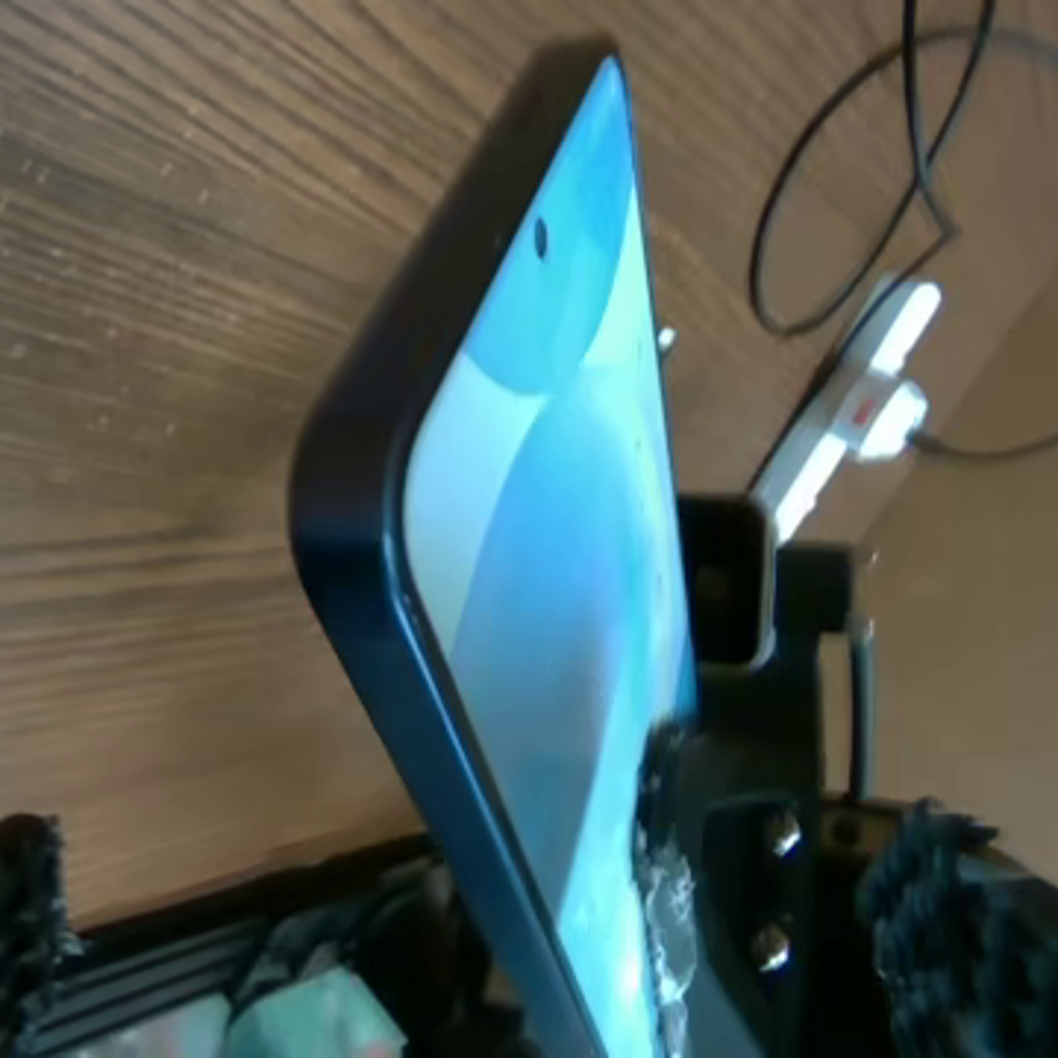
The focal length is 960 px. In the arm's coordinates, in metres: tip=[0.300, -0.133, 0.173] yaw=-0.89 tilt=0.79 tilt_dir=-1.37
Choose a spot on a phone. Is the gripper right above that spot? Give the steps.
Phone: pixel (530, 559)
Going straight down, the gripper lands at: (437, 868)
Gap right in the picture ≈ 0.014 m
Gap up in the picture ≈ 0.033 m
Picture right, in the arm's axes = (cos(yaw), sin(yaw)) = (cos(-0.89), sin(-0.89)) = (0.629, -0.777)
Picture up, in the arm's axes = (-sin(yaw), cos(yaw)) = (0.777, 0.629)
Move = gap right × picture right + gap up × picture up = 0.014 × (0.629, -0.777) + 0.033 × (0.777, 0.629) = (0.034, 0.010) m
New position = tip + move = (0.300, -0.133) + (0.034, 0.010) = (0.334, -0.123) m
Distance to move = √(0.034² + 0.010²) = 0.035 m
Lined up (within 0.02 m)? 0.035 ≥ 0.02, so no
